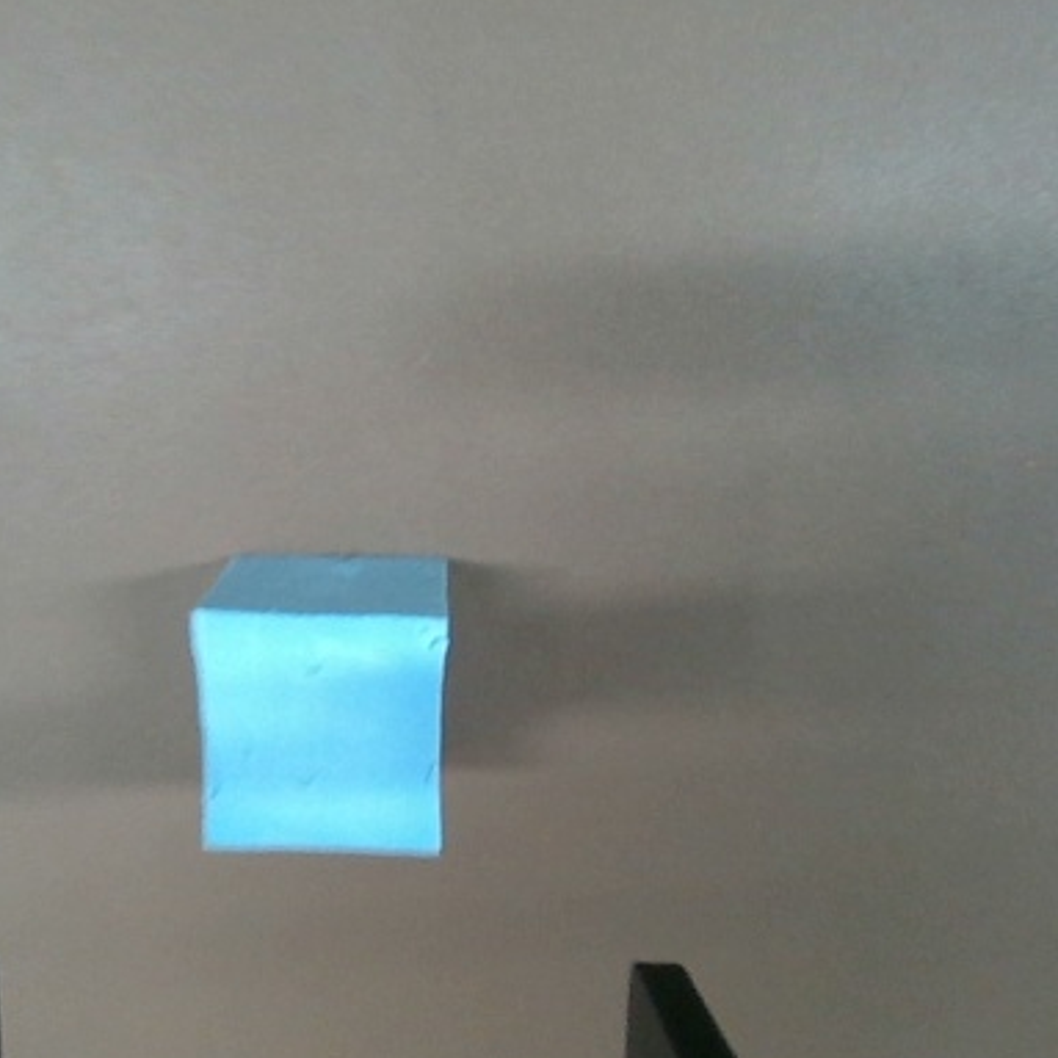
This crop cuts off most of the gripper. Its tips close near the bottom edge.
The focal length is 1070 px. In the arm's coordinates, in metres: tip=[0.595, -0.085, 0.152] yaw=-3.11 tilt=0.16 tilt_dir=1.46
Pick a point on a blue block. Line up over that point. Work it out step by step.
Blue block: pixel (321, 705)
Spot straight below the gripper: (346, 785)
Gap right in the image ≈ -0.005 m
Gap up in the image ≈ 0.020 m
Image right, in the arm's axes = (cos(yaw), sin(yaw)) = (cos(-3.11), sin(-3.11)) = (-1.000, -0.032)
Image up, in the arm's axes = (-sin(yaw), cos(yaw)) = (0.032, -1.000)
Move = gap right × image right + gap up × image up = -0.005 × (-1.000, -0.032) + 0.020 × (0.032, -1.000) = (0.006, -0.020) m
Target = tip + move = (0.595, -0.085) + (0.006, -0.020) = (0.601, -0.105) m
Distance to move = √(0.006² + (-0.020)²) = 0.021 m
Already lined up (within 0.02 m)? 0.021 ≥ 0.02, so no
